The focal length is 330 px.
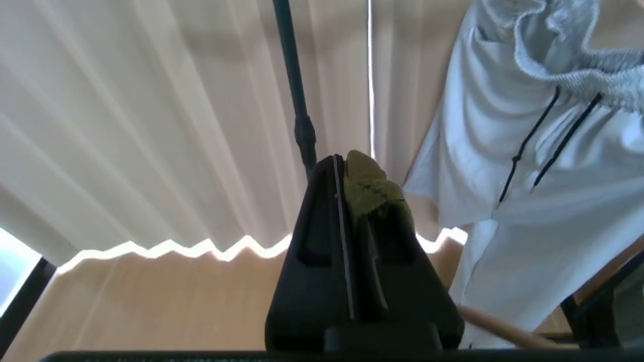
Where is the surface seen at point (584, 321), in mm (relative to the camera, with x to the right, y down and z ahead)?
(764, 412, 929)

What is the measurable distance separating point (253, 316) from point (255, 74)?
0.784 m

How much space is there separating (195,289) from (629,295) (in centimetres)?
127.2

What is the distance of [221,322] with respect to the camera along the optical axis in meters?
1.067

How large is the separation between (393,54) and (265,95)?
27.1cm

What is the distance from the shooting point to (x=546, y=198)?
0.420 metres

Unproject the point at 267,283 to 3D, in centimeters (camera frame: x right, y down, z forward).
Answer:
(-18.3, 36.4, 114.2)

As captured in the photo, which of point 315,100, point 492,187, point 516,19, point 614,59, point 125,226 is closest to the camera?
point 614,59

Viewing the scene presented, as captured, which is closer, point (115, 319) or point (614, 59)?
point (614, 59)

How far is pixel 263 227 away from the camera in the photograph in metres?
1.066

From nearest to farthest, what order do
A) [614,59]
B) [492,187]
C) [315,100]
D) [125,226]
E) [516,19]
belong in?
1. [614,59]
2. [516,19]
3. [492,187]
4. [315,100]
5. [125,226]

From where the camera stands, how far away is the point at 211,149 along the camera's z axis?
81.5 centimetres

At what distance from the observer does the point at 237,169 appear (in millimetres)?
864

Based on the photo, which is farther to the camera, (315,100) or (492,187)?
(315,100)

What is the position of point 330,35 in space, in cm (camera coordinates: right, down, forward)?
(2.0, -26.1, 59.2)

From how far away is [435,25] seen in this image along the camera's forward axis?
570 mm

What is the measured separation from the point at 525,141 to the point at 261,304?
0.941 m

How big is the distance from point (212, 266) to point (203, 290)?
90 millimetres

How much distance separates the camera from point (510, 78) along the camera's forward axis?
1.439 ft

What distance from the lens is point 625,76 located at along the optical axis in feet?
0.786

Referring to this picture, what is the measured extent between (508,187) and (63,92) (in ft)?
2.905

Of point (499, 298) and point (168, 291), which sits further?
point (168, 291)

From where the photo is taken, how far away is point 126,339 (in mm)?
1067
